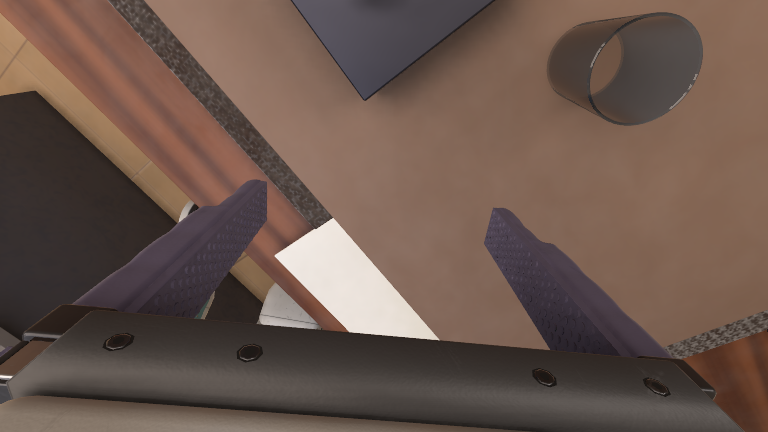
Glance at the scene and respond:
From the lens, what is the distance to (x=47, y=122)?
1.17 m

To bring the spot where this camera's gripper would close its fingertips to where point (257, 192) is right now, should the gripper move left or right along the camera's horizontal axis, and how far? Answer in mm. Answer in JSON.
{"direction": "left", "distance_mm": 62}

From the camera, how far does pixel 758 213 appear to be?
0.38 metres

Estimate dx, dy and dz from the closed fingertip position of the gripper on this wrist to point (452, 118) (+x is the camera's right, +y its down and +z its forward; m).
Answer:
(0.072, -0.097, 0.154)

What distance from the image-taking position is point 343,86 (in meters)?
0.36

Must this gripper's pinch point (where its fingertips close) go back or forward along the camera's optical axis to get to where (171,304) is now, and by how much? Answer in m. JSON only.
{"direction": "back", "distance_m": 0.100}

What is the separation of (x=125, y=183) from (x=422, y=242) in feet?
4.29

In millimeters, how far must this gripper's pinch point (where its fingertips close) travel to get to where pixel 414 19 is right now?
163

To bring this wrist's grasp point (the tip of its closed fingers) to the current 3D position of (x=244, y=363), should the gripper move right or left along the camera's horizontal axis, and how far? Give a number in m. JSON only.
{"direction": "left", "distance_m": 0.023}

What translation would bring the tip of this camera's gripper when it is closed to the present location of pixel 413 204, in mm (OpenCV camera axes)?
(36, -12, 201)

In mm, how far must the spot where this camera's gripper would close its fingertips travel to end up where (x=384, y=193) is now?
199

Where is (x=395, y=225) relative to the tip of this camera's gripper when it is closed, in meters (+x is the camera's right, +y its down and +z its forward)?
(0.016, 0.013, 0.215)

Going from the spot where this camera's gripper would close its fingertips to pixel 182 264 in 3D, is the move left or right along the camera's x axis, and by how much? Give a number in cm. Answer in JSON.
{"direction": "left", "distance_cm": 6.1}

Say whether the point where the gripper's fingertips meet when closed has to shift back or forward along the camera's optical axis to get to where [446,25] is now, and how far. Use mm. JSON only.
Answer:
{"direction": "forward", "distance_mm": 63}

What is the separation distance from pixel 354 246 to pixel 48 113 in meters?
1.36

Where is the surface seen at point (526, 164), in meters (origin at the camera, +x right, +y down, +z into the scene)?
(0.150, -0.054, 0.377)

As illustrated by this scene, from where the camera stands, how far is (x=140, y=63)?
0.38m

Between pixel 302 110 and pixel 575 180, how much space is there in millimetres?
297

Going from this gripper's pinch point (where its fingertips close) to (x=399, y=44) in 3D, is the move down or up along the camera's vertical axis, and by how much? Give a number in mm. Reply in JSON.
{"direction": "up", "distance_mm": 133}

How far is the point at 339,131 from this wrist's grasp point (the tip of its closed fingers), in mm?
196
